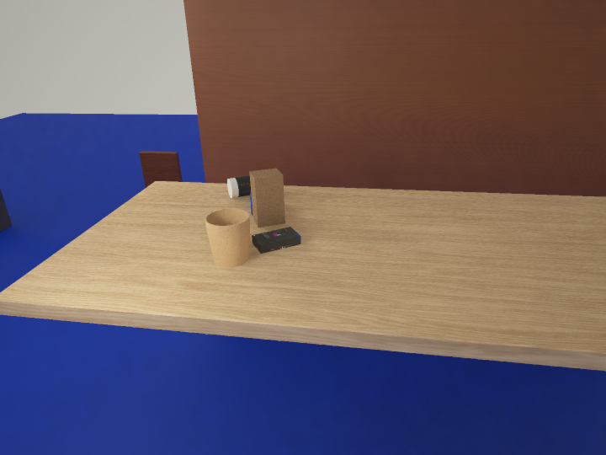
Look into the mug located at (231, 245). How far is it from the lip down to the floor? roughly 0.077 m
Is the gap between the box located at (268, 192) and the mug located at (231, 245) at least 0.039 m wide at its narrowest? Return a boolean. true
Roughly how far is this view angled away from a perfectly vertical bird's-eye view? roughly 65°
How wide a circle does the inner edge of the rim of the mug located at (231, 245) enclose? roughly 0.071 m
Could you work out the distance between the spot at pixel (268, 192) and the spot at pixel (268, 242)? roughly 0.122 m
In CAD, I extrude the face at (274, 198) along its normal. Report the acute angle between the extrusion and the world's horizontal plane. roughly 0°
